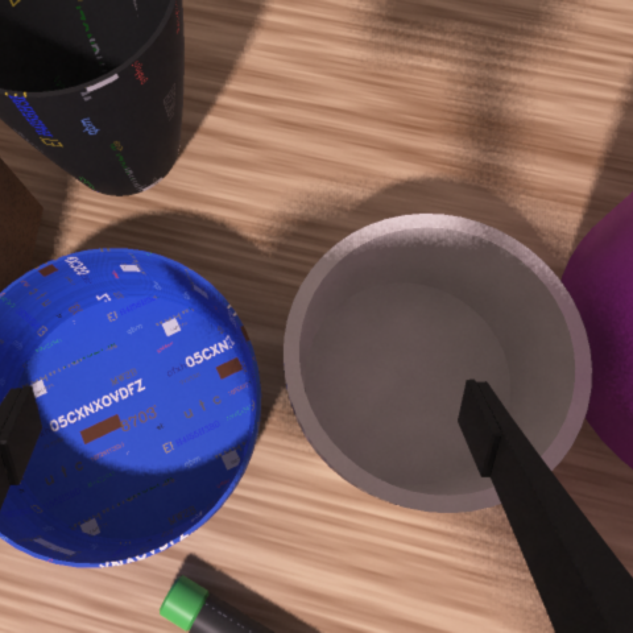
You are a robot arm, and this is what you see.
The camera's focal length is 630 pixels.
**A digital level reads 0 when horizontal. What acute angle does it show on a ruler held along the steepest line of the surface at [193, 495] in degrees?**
0

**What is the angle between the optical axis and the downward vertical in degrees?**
16

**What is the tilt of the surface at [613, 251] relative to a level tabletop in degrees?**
90

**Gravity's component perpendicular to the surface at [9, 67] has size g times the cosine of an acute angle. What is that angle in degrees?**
81

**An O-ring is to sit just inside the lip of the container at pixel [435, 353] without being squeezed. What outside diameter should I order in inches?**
3.3

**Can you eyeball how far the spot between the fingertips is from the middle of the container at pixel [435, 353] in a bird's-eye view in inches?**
2.3

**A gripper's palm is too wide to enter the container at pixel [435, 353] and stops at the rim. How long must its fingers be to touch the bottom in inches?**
1.8

